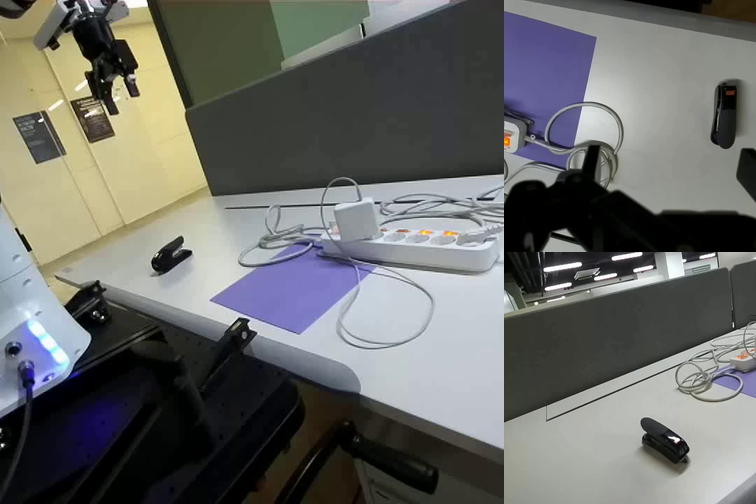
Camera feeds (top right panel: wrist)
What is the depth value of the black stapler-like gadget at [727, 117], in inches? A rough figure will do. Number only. 20
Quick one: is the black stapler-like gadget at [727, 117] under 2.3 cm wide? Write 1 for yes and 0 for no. 0
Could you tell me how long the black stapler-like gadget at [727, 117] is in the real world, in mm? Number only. 128
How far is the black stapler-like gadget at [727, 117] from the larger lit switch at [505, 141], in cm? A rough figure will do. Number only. 49
